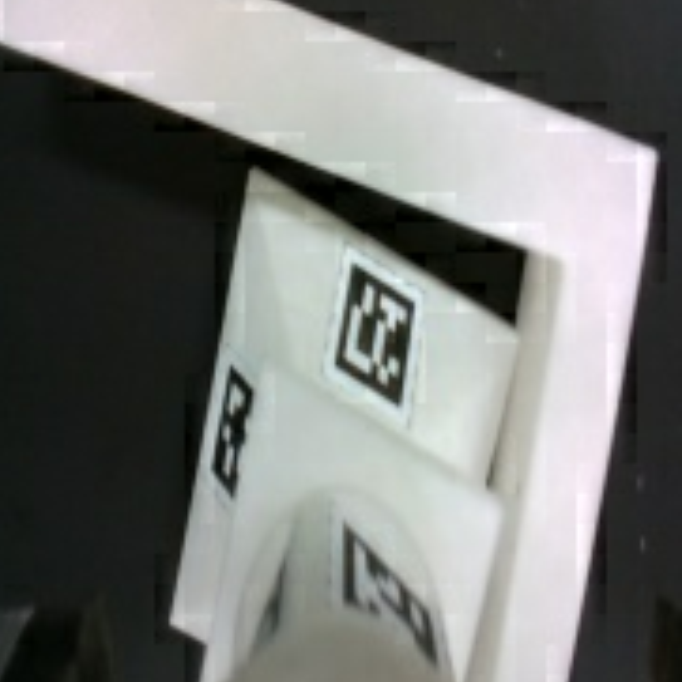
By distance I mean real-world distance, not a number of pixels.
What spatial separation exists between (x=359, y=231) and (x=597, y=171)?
6.2 cm

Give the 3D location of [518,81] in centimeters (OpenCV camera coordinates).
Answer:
(5.2, -4.3, 17.5)

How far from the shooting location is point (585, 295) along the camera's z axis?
0.501ft

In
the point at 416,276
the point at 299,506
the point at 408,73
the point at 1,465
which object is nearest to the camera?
the point at 299,506

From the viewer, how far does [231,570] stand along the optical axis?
125 mm

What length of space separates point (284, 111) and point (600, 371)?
9.0 cm

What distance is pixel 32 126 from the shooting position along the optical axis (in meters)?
0.178

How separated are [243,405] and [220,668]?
5.2cm

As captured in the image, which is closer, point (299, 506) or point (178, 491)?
point (299, 506)

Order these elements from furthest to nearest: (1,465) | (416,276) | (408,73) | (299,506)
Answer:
(1,465) > (416,276) > (408,73) > (299,506)

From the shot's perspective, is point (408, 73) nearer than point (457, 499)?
No

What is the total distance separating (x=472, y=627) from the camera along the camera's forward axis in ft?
0.406

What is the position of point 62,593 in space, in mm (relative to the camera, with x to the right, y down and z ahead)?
(-91, 47, 196)

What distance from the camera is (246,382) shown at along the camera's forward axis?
6.70 inches

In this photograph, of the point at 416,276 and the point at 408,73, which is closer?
the point at 408,73

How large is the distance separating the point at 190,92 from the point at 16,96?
0.215ft

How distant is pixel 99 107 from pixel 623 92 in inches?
6.10

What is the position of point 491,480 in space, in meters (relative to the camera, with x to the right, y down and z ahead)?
(0.044, 0.023, 0.175)

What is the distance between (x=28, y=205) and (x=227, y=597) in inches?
4.11

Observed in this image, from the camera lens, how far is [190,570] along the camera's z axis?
0.610ft

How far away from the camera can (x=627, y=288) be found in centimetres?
15.2

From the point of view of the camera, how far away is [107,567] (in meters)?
0.195

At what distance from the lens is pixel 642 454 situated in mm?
190
